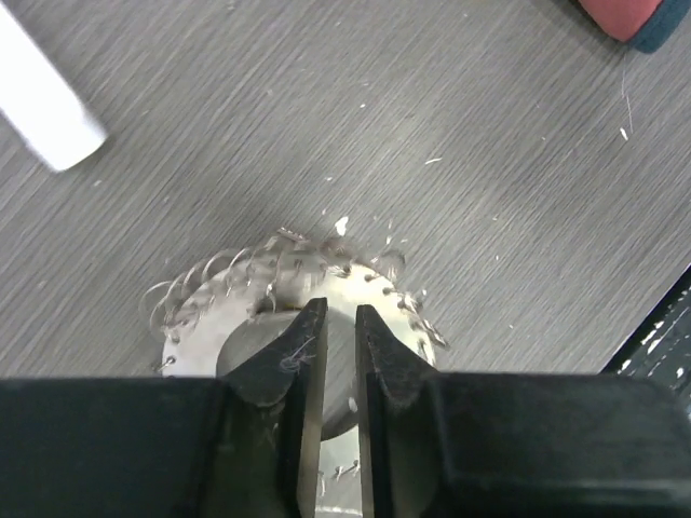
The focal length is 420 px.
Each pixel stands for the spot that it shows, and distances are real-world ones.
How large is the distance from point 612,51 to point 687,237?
0.128 meters

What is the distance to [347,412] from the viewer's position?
25.1cm

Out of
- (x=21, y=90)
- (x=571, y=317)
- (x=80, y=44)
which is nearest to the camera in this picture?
(x=21, y=90)

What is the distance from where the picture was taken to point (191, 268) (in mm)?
230

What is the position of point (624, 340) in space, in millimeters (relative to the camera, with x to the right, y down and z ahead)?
(182, 52, 272)

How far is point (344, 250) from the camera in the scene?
0.240 metres

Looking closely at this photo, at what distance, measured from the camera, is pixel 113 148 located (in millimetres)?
218

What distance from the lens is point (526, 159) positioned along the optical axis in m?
0.250

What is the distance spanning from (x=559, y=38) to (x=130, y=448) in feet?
0.965

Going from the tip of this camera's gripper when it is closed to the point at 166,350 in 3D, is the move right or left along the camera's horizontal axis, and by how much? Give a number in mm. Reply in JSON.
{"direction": "left", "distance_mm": 87}

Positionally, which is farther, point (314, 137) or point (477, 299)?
point (477, 299)

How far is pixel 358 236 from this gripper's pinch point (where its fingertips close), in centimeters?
9.7

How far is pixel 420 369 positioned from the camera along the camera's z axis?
87mm

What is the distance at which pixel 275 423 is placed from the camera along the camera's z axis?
49 mm

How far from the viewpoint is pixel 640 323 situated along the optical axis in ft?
0.896

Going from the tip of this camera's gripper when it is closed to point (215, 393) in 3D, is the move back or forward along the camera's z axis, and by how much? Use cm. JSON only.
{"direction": "back", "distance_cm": 11.2}

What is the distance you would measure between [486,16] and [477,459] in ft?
0.874

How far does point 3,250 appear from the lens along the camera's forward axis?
0.708 feet

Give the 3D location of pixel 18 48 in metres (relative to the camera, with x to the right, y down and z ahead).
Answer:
(-0.147, -0.096, 0.188)

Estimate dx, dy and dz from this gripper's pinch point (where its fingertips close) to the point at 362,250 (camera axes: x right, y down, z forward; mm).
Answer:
(12, -23, 92)

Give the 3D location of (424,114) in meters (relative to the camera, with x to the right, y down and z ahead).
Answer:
(0.045, -0.083, 0.238)

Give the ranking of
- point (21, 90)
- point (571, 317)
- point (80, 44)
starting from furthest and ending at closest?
point (571, 317), point (80, 44), point (21, 90)

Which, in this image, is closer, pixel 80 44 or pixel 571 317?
pixel 80 44

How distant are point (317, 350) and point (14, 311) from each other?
0.202m

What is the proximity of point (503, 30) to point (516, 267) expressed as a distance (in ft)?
0.451

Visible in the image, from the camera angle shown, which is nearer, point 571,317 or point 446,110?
point 446,110

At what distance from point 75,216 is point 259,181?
0.320 feet
